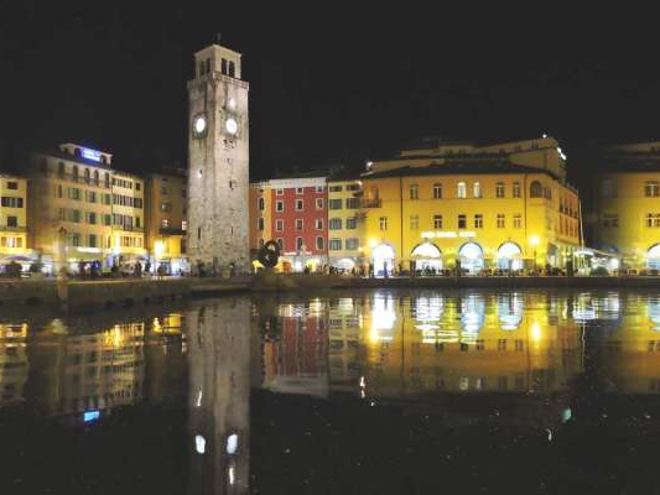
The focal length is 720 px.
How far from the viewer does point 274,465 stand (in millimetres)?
6590

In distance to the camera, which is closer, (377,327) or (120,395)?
(120,395)

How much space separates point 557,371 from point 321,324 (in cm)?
1150

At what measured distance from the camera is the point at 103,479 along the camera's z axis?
20.6 ft

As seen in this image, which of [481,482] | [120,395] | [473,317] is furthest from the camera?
[473,317]

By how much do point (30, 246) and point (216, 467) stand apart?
70.2 metres

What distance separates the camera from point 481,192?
218 feet

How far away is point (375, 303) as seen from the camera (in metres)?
35.7

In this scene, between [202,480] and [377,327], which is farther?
[377,327]

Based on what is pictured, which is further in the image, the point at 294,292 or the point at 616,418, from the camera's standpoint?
the point at 294,292

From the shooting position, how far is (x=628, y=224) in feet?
236

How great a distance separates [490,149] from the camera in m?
76.8

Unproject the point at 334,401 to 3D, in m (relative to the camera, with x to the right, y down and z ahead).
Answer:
(0.07, 2.05, 9.62)

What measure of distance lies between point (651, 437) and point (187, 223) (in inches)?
2866

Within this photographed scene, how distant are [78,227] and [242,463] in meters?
73.1

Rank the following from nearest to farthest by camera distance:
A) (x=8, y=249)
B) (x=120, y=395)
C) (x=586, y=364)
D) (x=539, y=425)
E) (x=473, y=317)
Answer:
(x=539, y=425) → (x=120, y=395) → (x=586, y=364) → (x=473, y=317) → (x=8, y=249)

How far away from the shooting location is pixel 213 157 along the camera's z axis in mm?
73994

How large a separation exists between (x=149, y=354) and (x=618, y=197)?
218ft

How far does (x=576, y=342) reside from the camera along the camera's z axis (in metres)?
16.5

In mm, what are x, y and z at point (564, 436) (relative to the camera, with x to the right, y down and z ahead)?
(2433, 1963, 7473)

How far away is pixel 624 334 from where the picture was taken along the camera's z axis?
58.8 ft

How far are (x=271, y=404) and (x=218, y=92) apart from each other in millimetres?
68084

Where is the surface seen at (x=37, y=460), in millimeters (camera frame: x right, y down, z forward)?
(-2767, 2023, 6881)
